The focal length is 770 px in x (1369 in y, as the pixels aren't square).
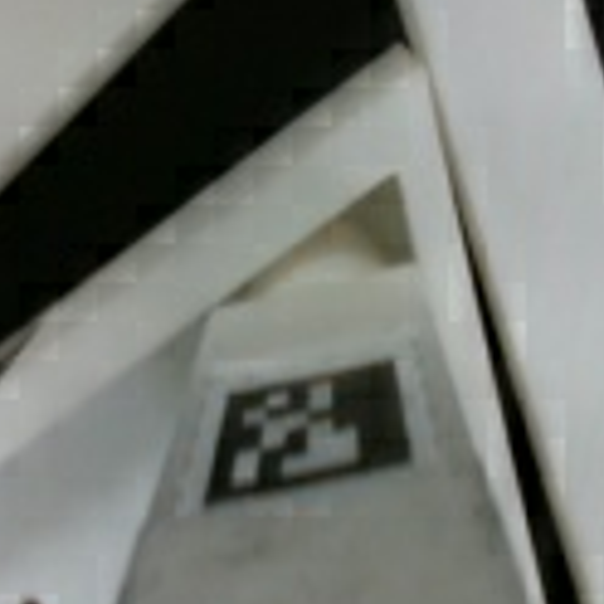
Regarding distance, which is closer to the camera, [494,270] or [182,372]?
[494,270]

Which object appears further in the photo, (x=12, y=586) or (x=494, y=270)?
(x=12, y=586)

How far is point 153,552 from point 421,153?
0.186ft

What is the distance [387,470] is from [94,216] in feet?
0.27

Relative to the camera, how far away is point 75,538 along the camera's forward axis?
0.482ft

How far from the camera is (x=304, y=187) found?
11.0 cm

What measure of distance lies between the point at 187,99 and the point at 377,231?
0.04 m

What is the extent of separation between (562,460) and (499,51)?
0.03 m

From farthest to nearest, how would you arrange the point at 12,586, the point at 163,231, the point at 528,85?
the point at 12,586
the point at 163,231
the point at 528,85

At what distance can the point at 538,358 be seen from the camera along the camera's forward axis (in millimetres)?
110

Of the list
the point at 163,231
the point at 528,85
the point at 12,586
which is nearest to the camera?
the point at 528,85

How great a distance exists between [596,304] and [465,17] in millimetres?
30

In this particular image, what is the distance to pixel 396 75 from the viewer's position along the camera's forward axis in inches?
4.31

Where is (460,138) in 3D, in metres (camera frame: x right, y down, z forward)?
(0.022, -0.013, 0.108)

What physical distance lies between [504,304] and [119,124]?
69 mm

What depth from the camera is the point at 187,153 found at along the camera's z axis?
0.14 meters

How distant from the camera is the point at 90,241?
0.454 ft

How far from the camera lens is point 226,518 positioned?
0.07 meters

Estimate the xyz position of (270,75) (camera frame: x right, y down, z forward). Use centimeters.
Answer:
(-0.6, -2.2, 13.4)

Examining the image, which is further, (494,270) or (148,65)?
(148,65)

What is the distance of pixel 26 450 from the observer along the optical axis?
14.4cm

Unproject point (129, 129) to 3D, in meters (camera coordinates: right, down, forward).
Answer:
(-0.031, -0.017, 0.136)

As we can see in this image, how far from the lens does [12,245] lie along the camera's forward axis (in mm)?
139
